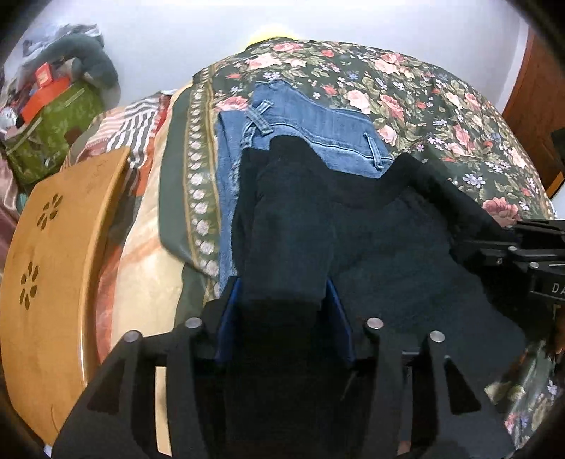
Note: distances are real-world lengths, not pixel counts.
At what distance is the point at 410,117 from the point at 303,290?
1.158 ft

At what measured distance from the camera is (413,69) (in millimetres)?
317

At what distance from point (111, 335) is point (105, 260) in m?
0.131

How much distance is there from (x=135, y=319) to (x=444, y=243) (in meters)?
0.251

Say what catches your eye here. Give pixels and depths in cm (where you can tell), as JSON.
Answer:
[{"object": "floral bedspread", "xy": [441, 106], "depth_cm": 27.8}, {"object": "wooden board", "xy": [60, 247]}, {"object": "dark pants", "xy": [388, 247], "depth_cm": 13.9}]

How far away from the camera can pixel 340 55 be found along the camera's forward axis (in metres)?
0.308

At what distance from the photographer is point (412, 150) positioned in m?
0.256

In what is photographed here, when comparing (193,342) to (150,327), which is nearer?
(193,342)

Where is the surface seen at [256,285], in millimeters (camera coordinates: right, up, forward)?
(-12, -26, 94)

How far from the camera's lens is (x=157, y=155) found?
266 mm

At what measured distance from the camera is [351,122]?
0.746 ft

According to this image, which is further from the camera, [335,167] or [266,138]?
[335,167]

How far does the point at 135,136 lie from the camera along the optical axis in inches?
14.15

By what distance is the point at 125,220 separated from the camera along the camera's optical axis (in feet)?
0.891

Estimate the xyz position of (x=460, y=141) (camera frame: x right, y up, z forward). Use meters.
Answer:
(0.278, 0.135, 0.236)

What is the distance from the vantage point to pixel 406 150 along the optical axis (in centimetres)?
26.0

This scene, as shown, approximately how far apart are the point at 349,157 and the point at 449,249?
131 mm

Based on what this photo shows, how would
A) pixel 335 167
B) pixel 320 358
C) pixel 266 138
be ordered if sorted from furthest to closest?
pixel 335 167 → pixel 266 138 → pixel 320 358
